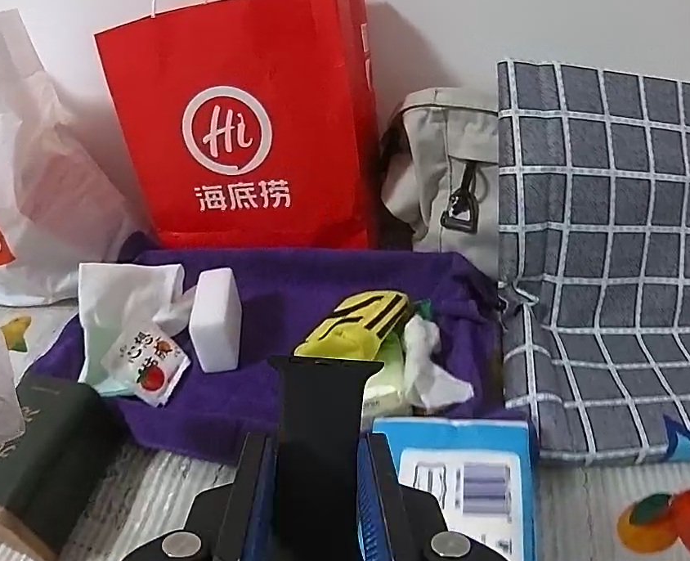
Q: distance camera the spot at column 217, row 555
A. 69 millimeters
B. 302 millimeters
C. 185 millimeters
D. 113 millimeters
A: A.
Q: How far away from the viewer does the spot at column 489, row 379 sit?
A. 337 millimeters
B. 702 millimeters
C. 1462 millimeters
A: A.
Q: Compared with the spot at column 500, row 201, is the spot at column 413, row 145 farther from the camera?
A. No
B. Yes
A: B.
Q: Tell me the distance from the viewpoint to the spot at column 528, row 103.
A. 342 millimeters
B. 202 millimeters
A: A.
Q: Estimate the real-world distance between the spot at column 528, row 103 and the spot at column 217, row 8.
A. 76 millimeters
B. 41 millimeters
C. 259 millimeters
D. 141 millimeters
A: C.
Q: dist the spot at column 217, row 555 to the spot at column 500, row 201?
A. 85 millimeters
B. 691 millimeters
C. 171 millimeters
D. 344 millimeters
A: D.
